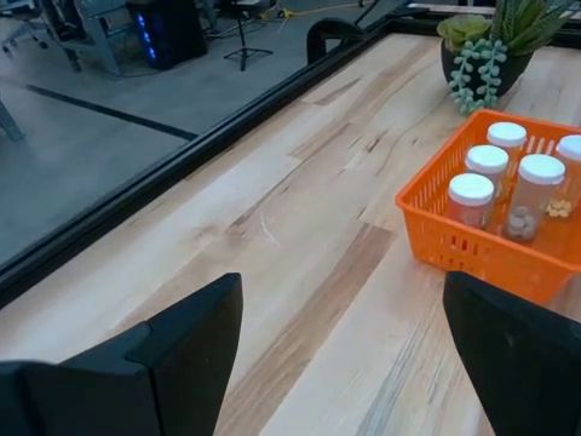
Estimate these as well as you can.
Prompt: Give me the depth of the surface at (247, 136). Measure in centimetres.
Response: 46.4

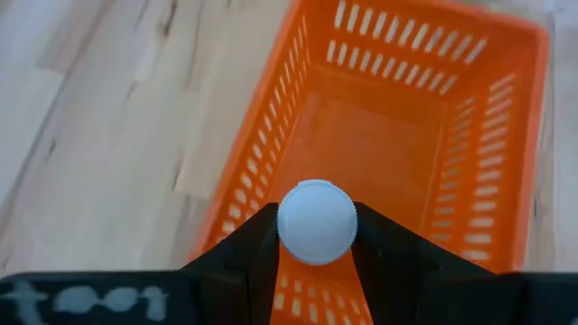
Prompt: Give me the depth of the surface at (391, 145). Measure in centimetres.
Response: 17.3

